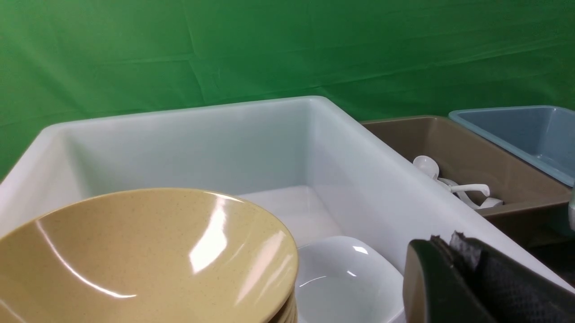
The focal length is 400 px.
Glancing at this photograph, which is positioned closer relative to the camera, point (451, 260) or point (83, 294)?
point (451, 260)

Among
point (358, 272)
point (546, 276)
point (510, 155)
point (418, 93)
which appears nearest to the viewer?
point (546, 276)

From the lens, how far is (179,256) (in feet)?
1.267

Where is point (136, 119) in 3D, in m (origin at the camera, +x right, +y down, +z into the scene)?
(-0.222, -0.069, 0.590)

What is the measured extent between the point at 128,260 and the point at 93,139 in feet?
0.905

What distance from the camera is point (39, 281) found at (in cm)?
32.0

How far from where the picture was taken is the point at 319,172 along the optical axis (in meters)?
0.645

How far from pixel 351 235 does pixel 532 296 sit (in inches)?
18.19

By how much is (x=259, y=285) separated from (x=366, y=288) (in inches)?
5.27

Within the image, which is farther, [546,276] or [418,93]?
[418,93]

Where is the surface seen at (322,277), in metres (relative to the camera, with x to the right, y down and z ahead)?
(0.036, 0.120, 0.439)

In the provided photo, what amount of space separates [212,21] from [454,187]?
0.453 meters

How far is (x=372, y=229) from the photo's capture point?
0.481m

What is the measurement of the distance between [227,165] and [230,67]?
0.155 m

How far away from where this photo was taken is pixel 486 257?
100 mm

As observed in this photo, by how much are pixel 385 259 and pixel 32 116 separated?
55.4cm

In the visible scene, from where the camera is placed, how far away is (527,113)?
2.439 feet

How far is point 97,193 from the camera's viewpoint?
616mm

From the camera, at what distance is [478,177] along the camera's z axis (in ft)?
2.108

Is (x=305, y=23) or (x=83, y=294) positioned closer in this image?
(x=83, y=294)

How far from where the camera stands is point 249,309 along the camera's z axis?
0.322 meters

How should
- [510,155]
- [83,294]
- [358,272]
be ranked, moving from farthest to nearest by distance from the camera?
[510,155] > [358,272] > [83,294]

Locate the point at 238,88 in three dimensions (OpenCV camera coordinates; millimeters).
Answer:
(-83, -127, 657)
